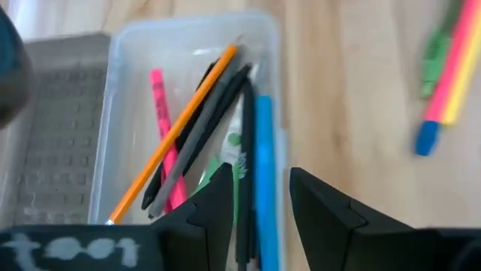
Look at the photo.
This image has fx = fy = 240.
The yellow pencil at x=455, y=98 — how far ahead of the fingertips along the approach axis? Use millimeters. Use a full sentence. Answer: Counting only the direction the gripper points, the yellow pencil at x=455, y=98 is ahead of the jaw tips by 74 mm.
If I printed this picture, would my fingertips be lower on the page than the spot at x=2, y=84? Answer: Yes.
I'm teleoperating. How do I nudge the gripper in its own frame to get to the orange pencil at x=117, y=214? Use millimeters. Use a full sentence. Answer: Measured from the fingertips in the tool frame, the orange pencil at x=117, y=214 lies 94 mm to the left, 48 mm down and 38 mm forward.
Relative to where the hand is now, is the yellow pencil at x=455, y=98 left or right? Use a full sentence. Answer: From the hand's current position, the yellow pencil at x=455, y=98 is to the right.
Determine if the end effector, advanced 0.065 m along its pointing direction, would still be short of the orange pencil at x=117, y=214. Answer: No.
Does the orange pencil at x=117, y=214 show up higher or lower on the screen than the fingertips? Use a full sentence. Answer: In the picture, the orange pencil at x=117, y=214 appears lower than the fingertips.
